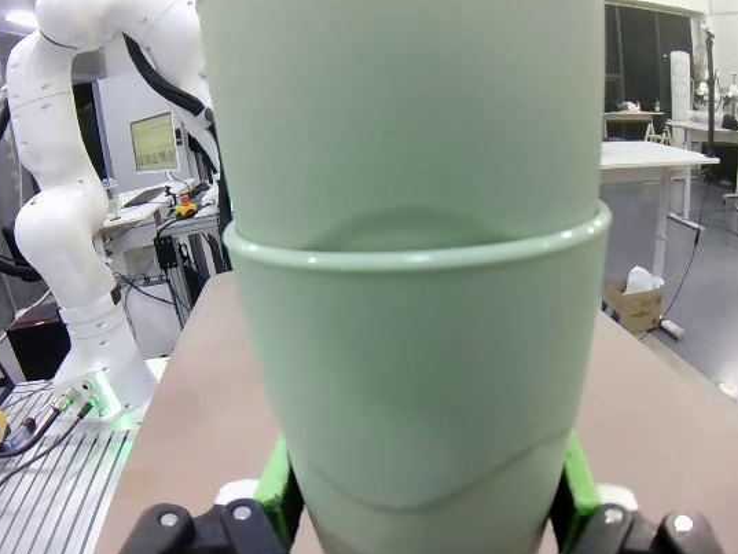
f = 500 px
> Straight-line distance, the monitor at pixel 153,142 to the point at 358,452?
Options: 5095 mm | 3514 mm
3514 mm
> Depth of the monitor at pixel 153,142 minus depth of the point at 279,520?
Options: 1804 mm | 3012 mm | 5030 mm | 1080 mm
3012 mm
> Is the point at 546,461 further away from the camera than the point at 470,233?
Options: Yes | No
Yes
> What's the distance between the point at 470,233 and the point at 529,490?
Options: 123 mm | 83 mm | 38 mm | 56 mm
56 mm
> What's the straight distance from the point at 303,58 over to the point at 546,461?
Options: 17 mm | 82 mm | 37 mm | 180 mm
82 mm
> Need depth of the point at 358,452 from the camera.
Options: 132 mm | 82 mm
82 mm
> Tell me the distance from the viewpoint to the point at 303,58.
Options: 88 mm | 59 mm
59 mm
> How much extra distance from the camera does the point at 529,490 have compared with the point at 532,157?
24 mm
